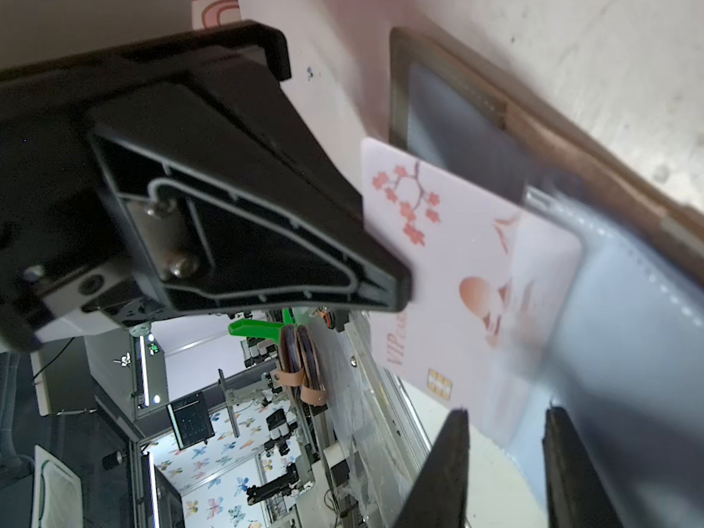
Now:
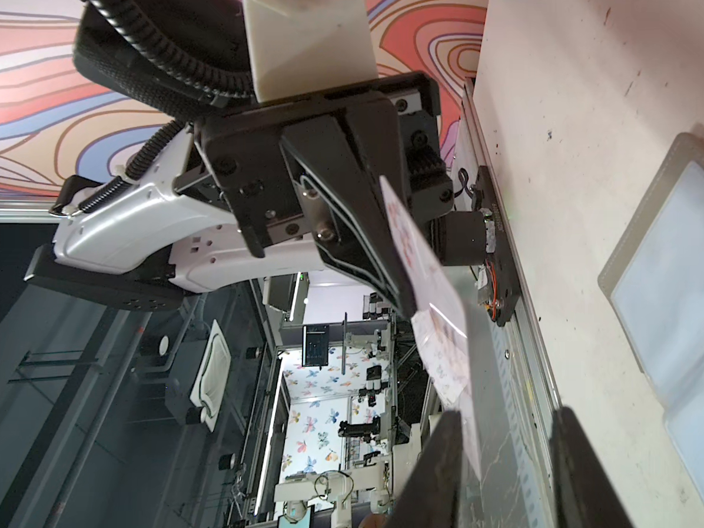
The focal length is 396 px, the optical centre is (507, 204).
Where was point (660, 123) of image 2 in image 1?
[384, 4]
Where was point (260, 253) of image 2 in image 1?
moved
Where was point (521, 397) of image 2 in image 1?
[379, 413]
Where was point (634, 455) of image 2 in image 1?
[481, 457]
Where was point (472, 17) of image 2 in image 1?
out of view
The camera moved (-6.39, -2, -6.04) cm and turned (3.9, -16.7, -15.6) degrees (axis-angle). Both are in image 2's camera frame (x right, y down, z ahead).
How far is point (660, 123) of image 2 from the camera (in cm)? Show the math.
Match in image 1: (384, 4)
Lens distortion: small, but non-square pixels can throw off triangulation
Estimated depth ≈ 20.8 cm
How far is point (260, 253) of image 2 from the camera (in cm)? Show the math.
Match in image 1: it moved, so can't triangulate
Estimated depth ≈ 18.4 cm
